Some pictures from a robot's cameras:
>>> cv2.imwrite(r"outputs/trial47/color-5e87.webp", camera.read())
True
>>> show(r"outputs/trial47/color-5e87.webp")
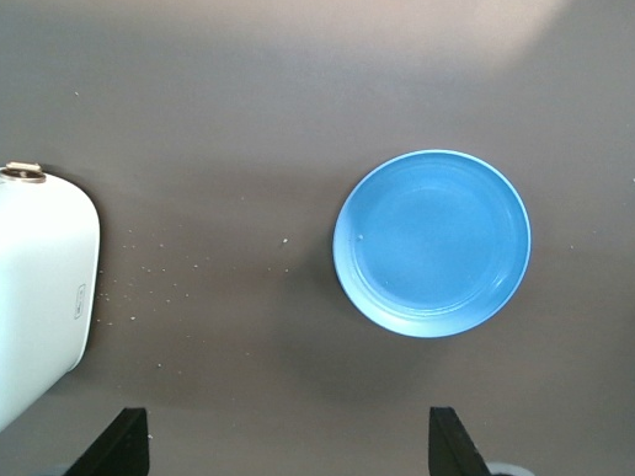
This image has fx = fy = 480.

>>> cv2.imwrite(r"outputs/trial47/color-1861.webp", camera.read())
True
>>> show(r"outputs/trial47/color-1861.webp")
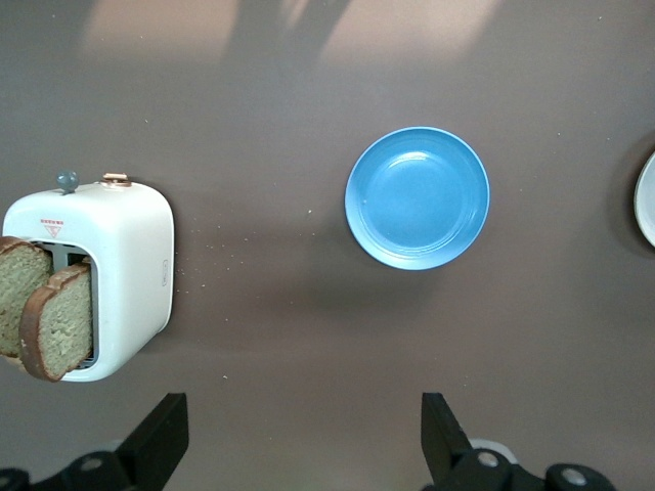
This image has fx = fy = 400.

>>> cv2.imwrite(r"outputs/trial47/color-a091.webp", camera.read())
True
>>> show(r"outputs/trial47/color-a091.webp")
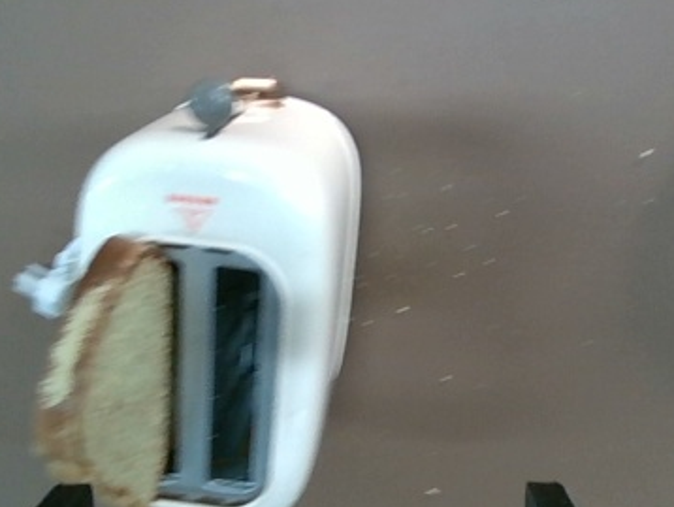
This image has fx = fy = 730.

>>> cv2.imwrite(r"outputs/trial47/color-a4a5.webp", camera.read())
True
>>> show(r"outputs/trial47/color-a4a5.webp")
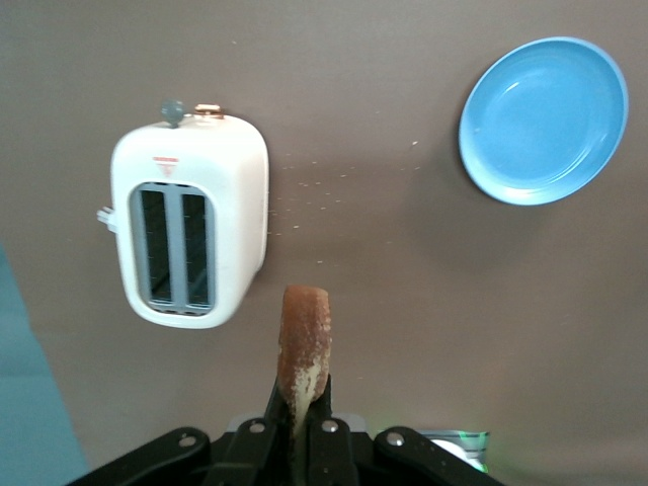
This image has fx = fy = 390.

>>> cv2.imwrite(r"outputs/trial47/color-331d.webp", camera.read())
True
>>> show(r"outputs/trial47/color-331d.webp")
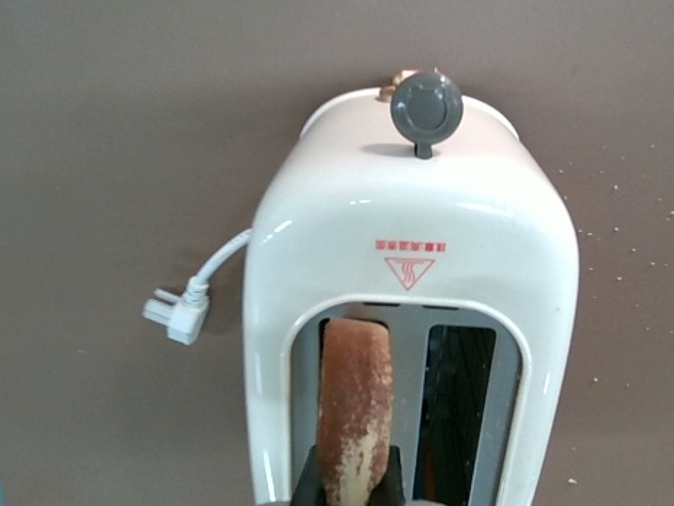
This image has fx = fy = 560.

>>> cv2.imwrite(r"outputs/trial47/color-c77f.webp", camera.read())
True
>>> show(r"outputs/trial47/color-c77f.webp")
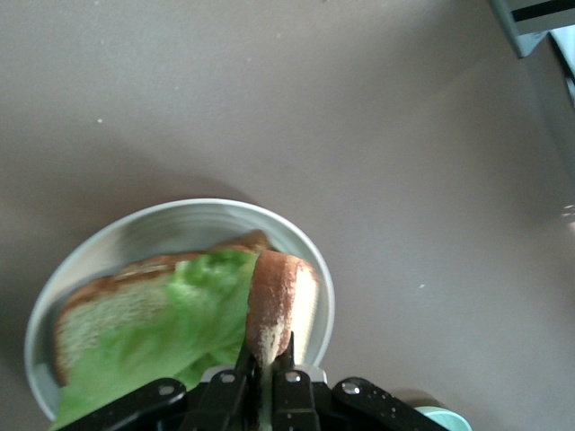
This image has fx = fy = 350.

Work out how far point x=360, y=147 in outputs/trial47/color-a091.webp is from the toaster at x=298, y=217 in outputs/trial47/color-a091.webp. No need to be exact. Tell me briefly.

I get 165 millimetres.

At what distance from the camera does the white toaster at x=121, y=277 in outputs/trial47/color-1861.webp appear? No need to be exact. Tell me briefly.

443 millimetres or so.

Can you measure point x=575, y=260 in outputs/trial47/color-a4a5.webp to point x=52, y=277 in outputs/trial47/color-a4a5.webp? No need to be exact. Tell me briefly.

The distance is about 796 millimetres.

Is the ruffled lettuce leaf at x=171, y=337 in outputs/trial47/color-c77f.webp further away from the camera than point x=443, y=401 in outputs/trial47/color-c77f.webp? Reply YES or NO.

NO

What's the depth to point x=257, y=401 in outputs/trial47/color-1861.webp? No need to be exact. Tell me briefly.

I'd say 652 millimetres.

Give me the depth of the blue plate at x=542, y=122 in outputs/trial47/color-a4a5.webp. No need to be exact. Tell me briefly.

It's about 495 millimetres away.

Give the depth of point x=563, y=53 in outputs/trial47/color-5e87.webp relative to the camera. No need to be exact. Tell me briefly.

It's roughly 456 millimetres from the lens.

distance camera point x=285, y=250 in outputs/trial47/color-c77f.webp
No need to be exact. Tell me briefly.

The depth is 262 millimetres.

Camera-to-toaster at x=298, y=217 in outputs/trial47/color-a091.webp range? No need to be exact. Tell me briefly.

345 millimetres, roughly.

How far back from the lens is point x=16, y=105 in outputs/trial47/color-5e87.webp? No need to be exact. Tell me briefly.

Estimated at 487 millimetres.

